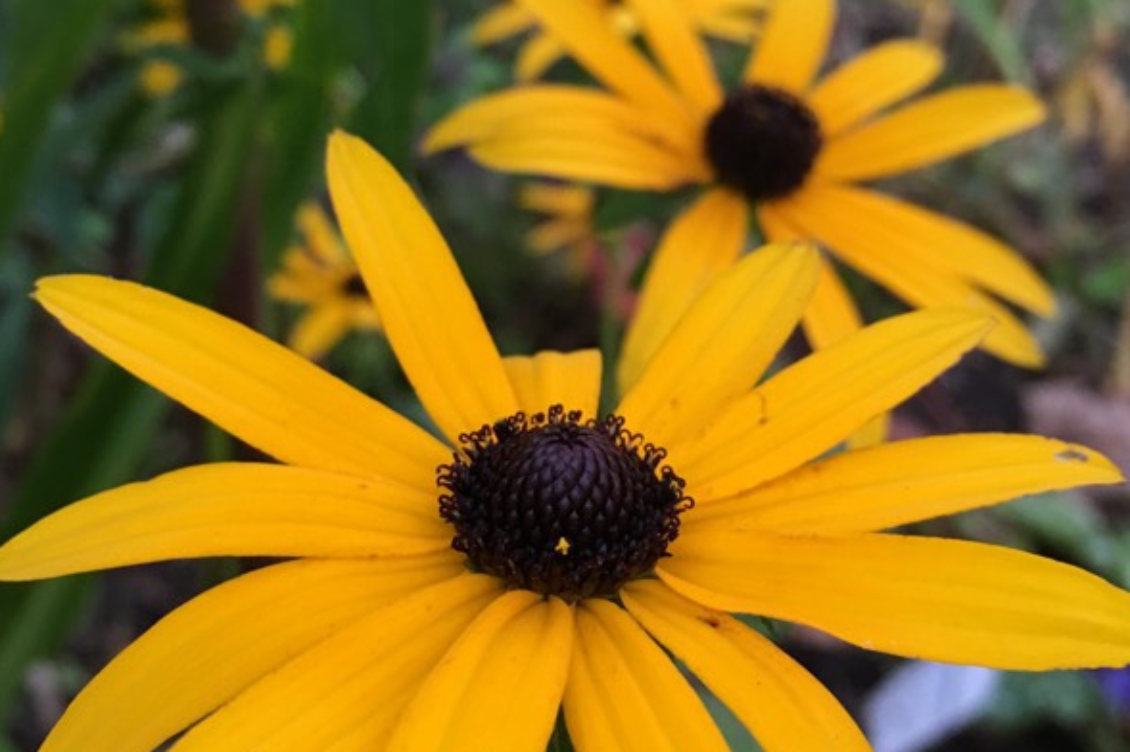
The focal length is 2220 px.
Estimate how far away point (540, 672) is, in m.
0.15
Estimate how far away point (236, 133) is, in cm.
23.0
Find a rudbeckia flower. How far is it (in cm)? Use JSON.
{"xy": [760, 148], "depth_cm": 23.3}
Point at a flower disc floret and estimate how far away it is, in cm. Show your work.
Location: (561, 503)
Endpoints: (438, 484), (680, 517)
Span in the image = sqrt((680 - 438)^2 + (517 - 484)^2) = 244 px
Actual span: about 1.8 cm
Depth = focal length * actual span / span in the image = 2220 * 1.8 / 244 = 16.4 cm
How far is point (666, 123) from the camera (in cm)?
24.2
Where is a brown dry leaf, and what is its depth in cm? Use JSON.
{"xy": [1107, 432], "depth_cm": 41.3}
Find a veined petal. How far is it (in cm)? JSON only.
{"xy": [921, 597], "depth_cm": 15.6}
